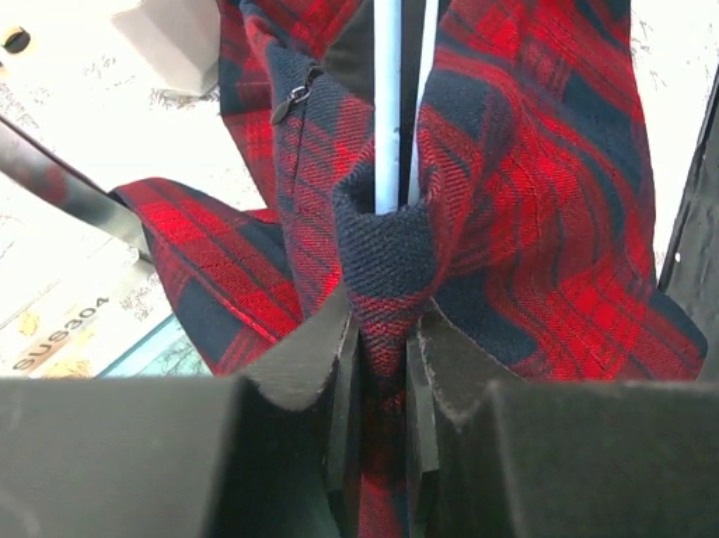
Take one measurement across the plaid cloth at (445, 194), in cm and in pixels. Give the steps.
Actual size ≈ 23.8 cm
Endpoints: (147, 231), (650, 169)
Size in the image = √((650 - 147)² + (231 - 169)²) = 507 px
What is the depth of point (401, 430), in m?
0.11
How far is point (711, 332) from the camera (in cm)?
32.4
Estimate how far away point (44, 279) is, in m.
0.39
